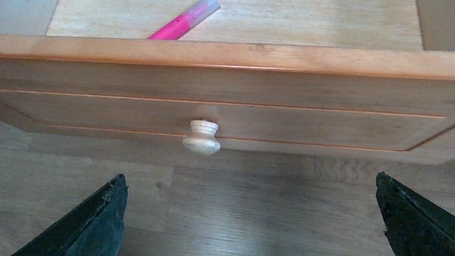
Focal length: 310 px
Determine if the end effector, advanced 10 cm along its pointing direction, would still be short of the round knob. True or false?
False
How far must the end effector travel sideways and vertically to aim directly at the drawer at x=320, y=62 (centimetres)?
Right 3.4 cm; up 2.4 cm
Which way, and how far, should the hand shift sideways to be centered on the pink marker (centimetres)?
Left 4.3 cm
